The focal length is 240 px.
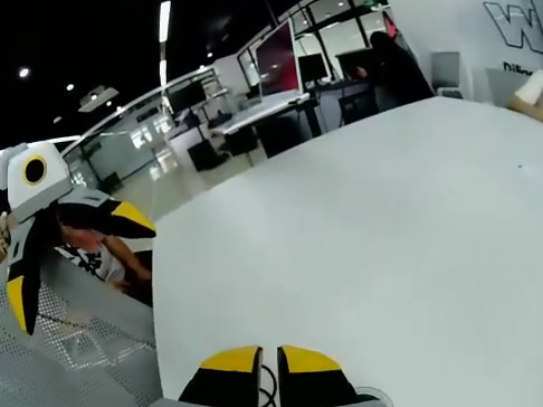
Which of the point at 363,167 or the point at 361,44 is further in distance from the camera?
the point at 361,44

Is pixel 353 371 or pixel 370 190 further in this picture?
pixel 370 190

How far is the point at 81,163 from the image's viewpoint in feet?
12.933

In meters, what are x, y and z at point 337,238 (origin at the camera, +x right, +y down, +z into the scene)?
(0.074, 0.039, 0.255)

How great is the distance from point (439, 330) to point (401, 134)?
46.4 centimetres

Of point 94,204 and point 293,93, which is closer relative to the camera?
point 94,204

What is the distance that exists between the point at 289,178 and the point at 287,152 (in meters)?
0.163

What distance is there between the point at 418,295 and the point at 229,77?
565.3 centimetres

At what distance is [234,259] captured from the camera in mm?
281

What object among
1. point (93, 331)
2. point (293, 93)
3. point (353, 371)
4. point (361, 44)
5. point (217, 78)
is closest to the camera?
point (353, 371)

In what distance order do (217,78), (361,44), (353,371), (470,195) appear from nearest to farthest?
(353,371) → (470,195) → (361,44) → (217,78)

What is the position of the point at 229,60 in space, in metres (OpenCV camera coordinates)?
(-0.954, -3.339, 4.723)

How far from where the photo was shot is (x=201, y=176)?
3319 millimetres

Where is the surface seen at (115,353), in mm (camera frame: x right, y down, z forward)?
(-168, 154, 172)

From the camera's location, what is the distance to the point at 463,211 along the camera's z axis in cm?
21.5

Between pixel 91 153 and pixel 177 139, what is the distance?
259.4 cm

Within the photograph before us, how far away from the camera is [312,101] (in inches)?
28.27

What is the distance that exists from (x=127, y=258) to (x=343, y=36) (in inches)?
154.47

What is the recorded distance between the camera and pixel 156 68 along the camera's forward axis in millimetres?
3763

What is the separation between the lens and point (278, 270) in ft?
0.795

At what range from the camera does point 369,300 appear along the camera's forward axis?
6.87 inches

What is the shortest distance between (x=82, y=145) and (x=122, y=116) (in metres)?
1.143

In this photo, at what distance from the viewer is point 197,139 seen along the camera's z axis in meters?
3.397
